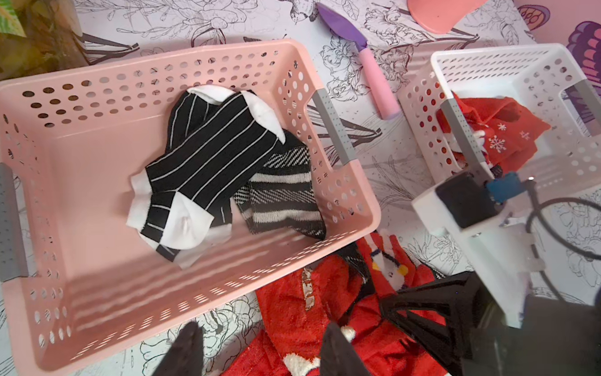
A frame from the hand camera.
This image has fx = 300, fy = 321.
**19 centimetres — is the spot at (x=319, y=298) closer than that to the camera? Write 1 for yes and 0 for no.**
0

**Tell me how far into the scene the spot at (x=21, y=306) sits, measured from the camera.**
Its depth is about 17.8 centimetres.

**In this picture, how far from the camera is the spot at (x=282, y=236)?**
Close to 34.5 centimetres.

